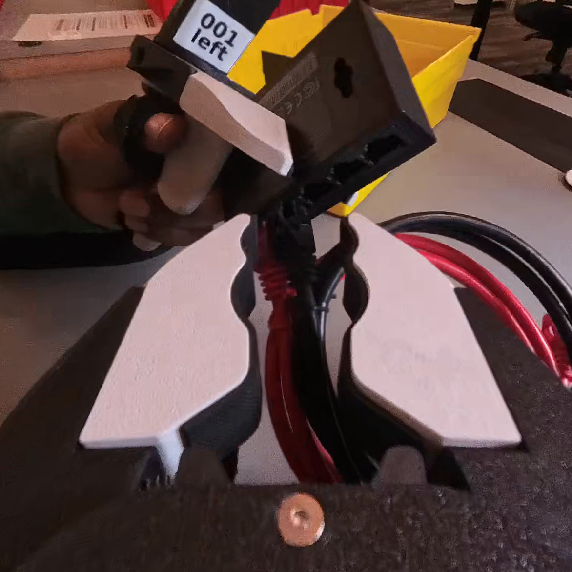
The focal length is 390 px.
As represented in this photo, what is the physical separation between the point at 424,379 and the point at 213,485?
40mm

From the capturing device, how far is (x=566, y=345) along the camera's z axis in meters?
0.141

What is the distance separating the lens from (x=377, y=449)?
0.248 feet

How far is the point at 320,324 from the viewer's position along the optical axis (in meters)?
0.132

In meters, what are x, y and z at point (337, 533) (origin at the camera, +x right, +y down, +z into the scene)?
(0.007, 0.030, 0.052)

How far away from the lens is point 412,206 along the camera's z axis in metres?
0.348

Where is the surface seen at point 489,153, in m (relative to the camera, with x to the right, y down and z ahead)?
(0.228, -0.151, 0.416)

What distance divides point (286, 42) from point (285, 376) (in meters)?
0.457

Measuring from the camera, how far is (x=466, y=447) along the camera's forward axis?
6.4 centimetres

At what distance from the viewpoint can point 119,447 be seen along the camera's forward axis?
6.6cm

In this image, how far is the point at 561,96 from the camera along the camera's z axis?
527 mm

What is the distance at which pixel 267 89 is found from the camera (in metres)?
0.151

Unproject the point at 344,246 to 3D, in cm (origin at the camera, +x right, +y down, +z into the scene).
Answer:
(1.9, -1.3, 12.3)

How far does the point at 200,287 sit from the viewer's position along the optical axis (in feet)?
0.313

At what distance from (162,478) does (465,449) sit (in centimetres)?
4.9
